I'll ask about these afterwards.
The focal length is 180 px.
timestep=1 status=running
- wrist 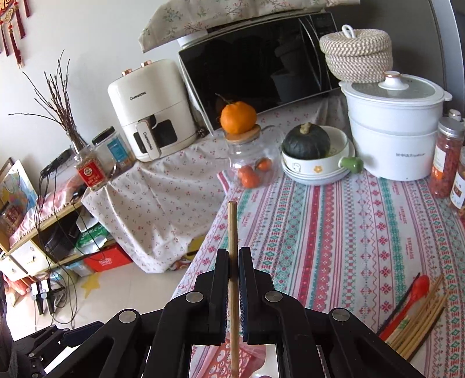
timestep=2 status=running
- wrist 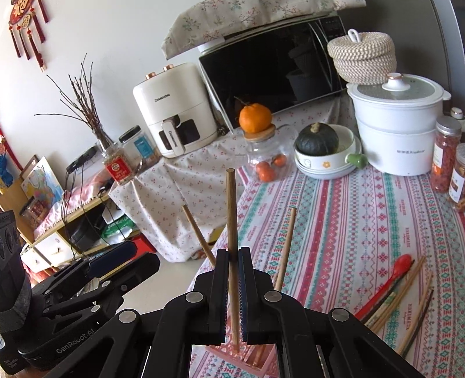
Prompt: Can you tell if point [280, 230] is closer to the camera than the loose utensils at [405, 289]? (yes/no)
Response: No

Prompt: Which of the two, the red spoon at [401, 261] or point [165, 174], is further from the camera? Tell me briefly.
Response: The farther one is point [165, 174].

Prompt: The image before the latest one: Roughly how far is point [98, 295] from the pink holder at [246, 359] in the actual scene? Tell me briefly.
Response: Estimated: 95.8 cm.

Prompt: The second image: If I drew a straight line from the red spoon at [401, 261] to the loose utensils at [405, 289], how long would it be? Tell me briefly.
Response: 4.8 cm or so.

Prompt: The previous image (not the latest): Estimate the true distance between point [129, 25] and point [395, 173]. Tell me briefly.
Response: It's about 100.0 cm.

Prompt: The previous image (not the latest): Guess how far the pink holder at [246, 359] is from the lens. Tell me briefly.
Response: Its depth is about 22.2 cm.

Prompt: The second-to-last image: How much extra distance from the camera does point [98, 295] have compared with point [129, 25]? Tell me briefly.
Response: Around 25.3 cm, I think.

